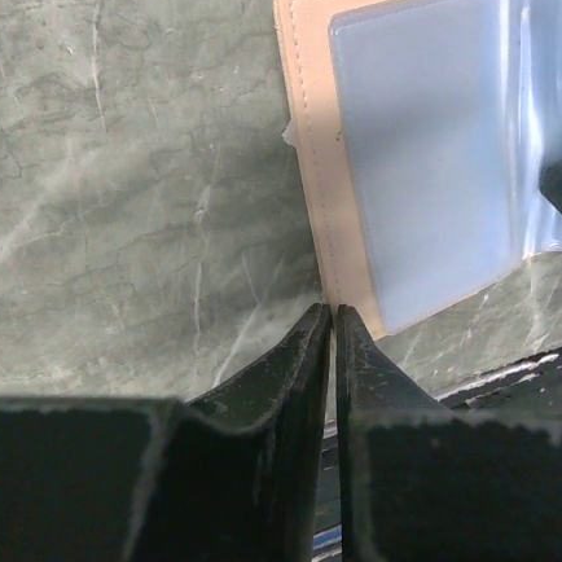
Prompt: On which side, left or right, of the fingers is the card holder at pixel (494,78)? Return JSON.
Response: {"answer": "right"}

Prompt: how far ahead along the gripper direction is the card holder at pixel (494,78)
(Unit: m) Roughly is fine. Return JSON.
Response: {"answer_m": 0.06}

